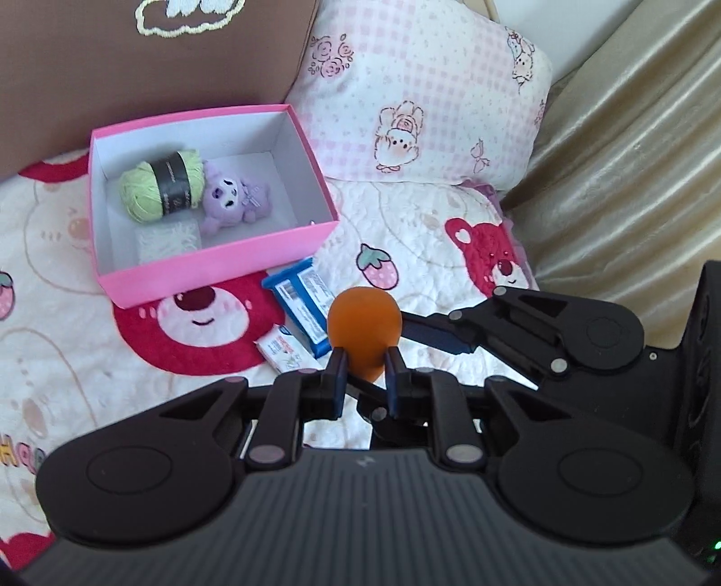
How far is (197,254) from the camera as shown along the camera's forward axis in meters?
0.30

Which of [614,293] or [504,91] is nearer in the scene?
[504,91]

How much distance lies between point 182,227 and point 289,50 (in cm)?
30.3

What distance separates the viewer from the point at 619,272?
74.4 centimetres

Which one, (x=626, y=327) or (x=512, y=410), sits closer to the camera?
(x=512, y=410)

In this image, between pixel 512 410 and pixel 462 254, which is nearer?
pixel 512 410

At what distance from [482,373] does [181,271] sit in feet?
1.54

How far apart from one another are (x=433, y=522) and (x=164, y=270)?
13.29 inches

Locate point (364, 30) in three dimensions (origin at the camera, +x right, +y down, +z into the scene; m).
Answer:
(0.001, -0.382, 0.417)

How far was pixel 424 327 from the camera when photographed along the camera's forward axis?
0.17 m

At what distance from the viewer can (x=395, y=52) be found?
0.46 metres

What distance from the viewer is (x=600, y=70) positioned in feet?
2.07

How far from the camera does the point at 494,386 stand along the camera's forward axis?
8.8cm

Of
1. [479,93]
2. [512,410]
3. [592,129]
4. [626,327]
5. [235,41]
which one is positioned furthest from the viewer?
[592,129]

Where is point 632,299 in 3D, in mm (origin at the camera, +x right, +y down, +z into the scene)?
(739, 61, 707)

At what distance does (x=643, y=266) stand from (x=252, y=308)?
3.075 ft

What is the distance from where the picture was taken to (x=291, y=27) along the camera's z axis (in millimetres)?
380

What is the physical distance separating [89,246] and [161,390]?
21.5 centimetres

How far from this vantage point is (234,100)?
43.6 centimetres

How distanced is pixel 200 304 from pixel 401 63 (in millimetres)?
479

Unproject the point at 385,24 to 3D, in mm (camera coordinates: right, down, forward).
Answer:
(34, -401, 421)

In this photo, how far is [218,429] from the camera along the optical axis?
68 mm

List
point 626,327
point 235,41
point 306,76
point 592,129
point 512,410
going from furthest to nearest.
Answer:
point 592,129 → point 306,76 → point 235,41 → point 626,327 → point 512,410
